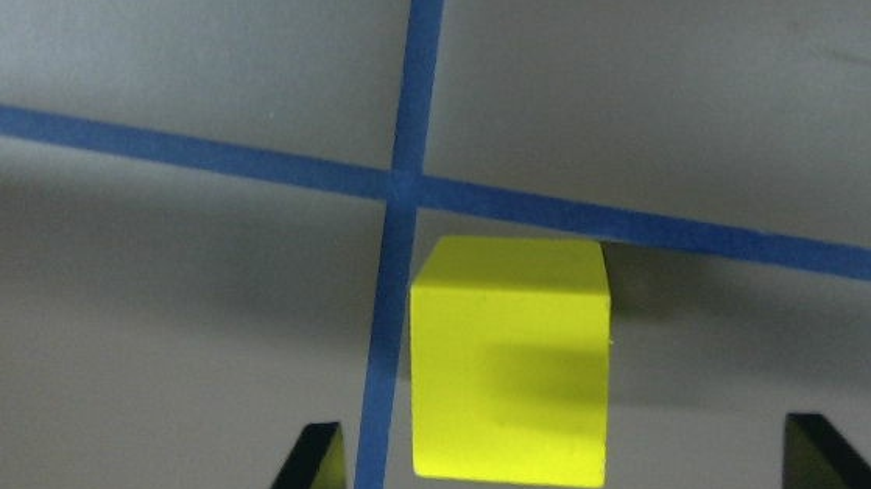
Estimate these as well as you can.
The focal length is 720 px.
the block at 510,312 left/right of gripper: left
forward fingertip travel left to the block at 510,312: 1.0 centimetres
